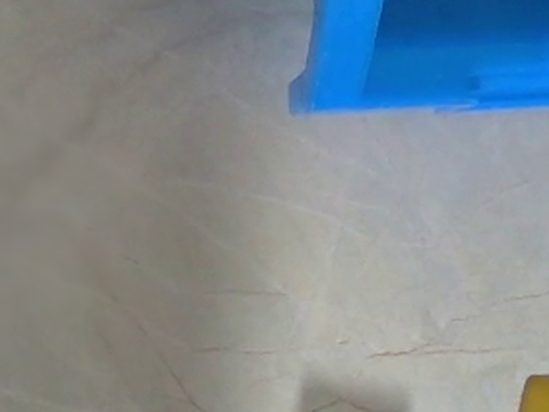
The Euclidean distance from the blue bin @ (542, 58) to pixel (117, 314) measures 13.8cm.
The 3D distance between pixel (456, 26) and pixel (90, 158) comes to 11.8cm.
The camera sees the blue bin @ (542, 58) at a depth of 18.2cm.
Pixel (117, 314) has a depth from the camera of 22.9cm.
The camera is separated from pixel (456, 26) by 23.2cm.
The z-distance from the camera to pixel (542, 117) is 24.0cm.
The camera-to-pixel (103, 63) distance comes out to 22.3cm.
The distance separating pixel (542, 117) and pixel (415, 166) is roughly 4.3cm.
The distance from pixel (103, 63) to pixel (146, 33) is 1.5cm.
